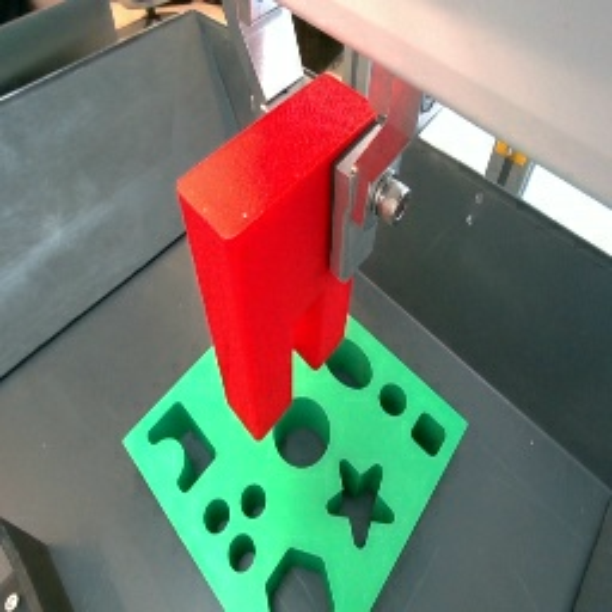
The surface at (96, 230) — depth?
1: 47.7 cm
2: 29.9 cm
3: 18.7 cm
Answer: 1
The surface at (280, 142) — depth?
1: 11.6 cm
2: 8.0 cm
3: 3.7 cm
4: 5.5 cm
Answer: 1
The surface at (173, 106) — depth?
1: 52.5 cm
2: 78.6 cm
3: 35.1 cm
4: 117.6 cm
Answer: 1
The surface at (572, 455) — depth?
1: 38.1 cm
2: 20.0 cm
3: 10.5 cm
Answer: 1
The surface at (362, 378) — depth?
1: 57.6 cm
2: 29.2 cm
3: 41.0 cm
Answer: 3
